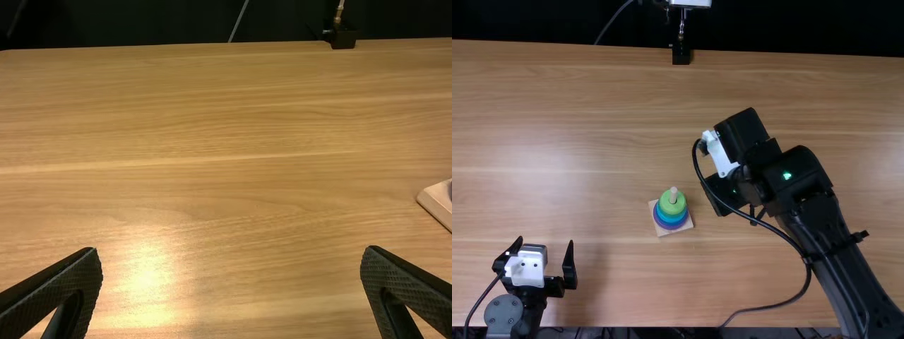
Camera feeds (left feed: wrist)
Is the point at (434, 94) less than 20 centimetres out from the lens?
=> no
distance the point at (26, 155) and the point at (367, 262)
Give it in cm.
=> about 36.2 centimetres
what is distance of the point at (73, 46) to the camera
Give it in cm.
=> about 57.8 centimetres
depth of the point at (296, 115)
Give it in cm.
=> about 37.4 centimetres
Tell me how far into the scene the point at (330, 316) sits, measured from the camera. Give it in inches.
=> about 7.5 inches
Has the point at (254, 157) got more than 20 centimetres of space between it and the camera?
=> yes
